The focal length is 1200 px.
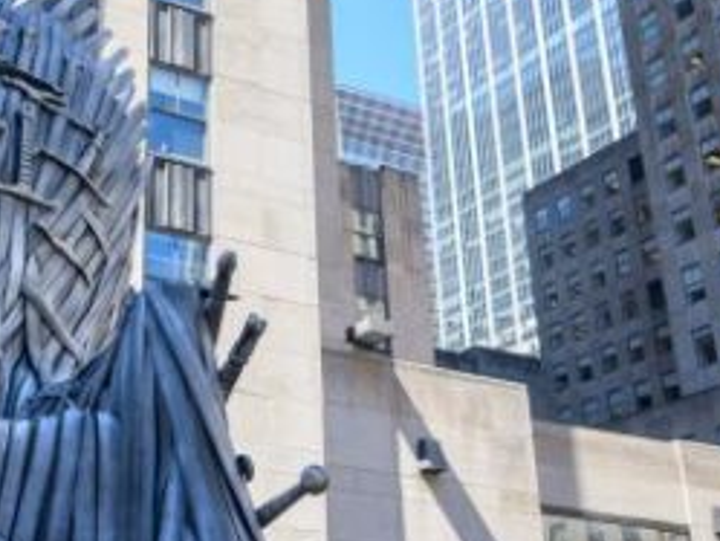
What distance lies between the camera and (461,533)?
1075 inches

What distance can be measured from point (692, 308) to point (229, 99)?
40782mm

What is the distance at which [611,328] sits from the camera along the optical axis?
83819mm

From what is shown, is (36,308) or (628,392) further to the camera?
(628,392)

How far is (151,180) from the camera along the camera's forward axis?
26.9 meters

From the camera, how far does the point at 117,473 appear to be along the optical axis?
29.3ft

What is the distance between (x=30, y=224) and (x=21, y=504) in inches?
135

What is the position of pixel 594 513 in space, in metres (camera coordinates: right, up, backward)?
(5.47, -5.83, -30.40)

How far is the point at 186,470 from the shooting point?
8.67 m

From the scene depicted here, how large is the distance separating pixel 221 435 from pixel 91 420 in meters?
1.07

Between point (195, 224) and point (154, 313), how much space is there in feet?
59.2

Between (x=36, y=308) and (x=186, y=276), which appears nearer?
(x=36, y=308)

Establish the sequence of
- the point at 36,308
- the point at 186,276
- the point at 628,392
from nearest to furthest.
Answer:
the point at 36,308, the point at 186,276, the point at 628,392

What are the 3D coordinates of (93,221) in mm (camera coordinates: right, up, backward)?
(-2692, 495, -11866)

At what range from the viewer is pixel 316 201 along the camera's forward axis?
29.4 meters

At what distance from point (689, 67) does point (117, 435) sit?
6338cm

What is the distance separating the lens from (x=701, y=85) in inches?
2658

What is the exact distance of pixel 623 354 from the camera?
8262 cm

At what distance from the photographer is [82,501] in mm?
8768

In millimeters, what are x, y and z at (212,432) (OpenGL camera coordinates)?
(-1102, -1196, -8840)

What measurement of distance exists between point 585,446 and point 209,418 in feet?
76.7

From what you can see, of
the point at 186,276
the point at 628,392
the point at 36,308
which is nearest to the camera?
the point at 36,308
